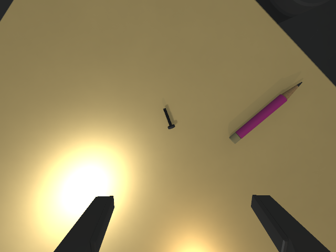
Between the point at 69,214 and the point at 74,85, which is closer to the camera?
the point at 74,85

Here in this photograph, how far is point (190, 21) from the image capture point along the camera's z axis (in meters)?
0.311

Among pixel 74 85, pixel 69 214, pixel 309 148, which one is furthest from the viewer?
pixel 69 214

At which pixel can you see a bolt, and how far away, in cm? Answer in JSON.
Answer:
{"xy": [168, 120], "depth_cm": 33.9}

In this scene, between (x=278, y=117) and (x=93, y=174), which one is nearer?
(x=278, y=117)

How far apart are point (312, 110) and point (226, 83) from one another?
0.149 metres

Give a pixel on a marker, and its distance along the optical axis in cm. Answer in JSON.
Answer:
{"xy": [262, 114], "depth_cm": 33.1}

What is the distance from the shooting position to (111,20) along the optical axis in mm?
310

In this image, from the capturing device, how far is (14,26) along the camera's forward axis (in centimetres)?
31.2

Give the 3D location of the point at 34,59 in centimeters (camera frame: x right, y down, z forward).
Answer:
(-20.4, -10.1, 32.3)

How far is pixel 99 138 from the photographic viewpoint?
0.354 m

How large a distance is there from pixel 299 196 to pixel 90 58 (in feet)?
1.405

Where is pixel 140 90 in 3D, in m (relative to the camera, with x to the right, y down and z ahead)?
(-0.044, -0.056, 0.335)

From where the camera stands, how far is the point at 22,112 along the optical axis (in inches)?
13.50

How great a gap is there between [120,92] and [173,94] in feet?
0.271

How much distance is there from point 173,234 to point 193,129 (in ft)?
0.683

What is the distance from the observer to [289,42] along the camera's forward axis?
319mm

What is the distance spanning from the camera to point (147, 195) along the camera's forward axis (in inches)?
15.00

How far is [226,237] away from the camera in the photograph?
15.89 inches
